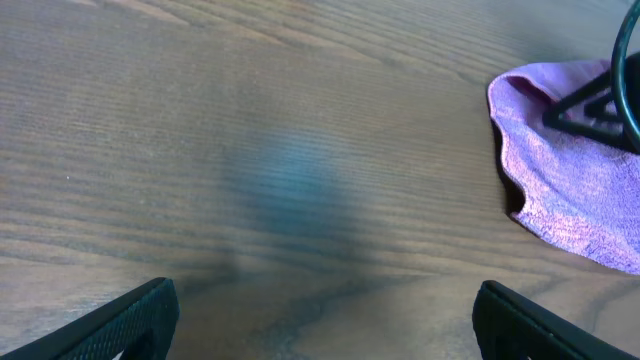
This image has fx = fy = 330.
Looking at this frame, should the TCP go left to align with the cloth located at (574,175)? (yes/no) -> no
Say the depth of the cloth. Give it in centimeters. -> ~28 centimeters
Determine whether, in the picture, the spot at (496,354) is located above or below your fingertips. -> below
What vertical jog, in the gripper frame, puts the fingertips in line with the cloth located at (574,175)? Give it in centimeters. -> 5 centimeters down
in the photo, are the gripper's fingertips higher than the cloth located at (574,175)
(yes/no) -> no
